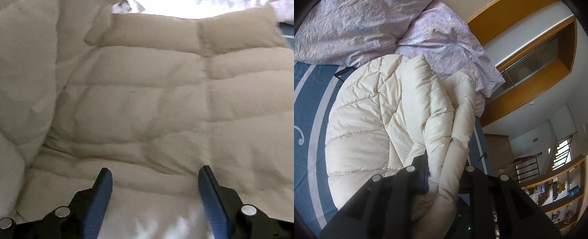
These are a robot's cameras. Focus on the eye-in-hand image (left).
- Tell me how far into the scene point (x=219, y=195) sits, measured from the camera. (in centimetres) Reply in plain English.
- Somewhere near 8.3 cm.
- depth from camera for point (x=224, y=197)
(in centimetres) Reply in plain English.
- Depth: 8.1 cm.
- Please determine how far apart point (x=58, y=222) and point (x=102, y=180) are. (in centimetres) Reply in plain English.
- approx 3.7 cm
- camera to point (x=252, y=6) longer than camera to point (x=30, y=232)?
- yep
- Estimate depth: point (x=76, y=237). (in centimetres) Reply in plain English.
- The camera is 6.4 cm from point (x=76, y=237).
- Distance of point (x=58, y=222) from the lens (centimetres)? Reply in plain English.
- It's roughly 6.6 cm from the lens.
